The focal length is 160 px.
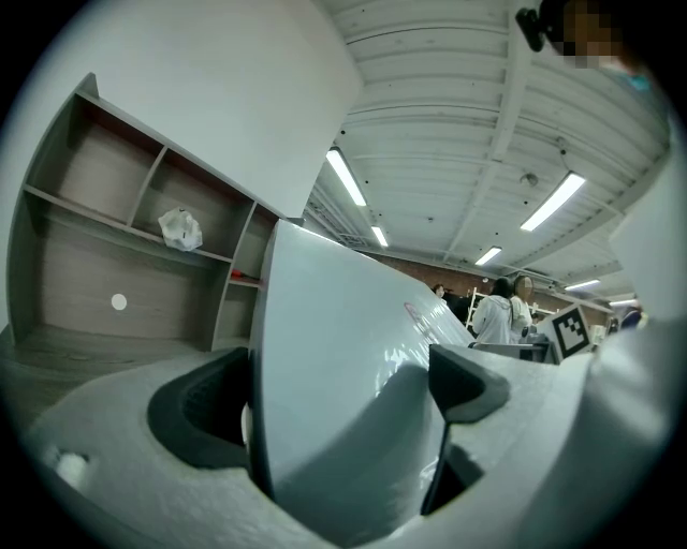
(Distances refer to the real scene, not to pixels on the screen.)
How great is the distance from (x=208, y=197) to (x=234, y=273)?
295 mm

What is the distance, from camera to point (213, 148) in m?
0.371

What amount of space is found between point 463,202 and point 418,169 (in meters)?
0.988

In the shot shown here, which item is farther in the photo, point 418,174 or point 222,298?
point 418,174

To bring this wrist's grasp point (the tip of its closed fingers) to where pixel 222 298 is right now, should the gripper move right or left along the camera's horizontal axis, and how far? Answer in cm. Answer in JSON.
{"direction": "left", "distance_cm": 39.5}

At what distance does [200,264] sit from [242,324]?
0.335 m

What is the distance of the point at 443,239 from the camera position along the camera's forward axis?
361.0 cm

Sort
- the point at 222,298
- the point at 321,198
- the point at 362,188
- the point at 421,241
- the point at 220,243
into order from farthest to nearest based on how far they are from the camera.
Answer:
the point at 421,241, the point at 321,198, the point at 362,188, the point at 220,243, the point at 222,298

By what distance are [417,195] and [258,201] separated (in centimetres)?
274.9

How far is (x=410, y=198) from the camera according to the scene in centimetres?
262.7

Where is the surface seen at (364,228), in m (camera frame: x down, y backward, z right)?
(-1.281, -4.635, 0.629)

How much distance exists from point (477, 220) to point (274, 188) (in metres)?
3.358

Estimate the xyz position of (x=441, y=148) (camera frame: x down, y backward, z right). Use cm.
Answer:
(-144.0, -142.8, 114.3)

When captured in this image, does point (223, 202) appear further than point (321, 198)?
No

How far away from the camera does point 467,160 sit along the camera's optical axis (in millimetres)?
1287

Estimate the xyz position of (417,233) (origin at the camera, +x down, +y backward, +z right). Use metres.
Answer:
(-0.985, -3.791, 1.855)

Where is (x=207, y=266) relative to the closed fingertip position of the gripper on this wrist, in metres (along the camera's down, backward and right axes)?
(-0.074, -0.368, -0.490)

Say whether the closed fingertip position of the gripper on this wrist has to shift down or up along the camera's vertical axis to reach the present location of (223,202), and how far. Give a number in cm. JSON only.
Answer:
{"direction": "up", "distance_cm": 30.6}

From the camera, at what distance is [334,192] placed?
317.8 cm

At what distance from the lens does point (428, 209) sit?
2.722 metres

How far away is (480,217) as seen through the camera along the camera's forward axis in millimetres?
2287

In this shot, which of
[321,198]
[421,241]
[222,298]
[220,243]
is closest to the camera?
[222,298]

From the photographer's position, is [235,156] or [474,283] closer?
[235,156]

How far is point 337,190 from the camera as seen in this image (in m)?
3.064

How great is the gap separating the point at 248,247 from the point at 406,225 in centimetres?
369.9

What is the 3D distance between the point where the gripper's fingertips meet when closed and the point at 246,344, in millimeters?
723

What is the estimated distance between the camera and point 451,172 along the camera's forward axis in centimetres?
170.9
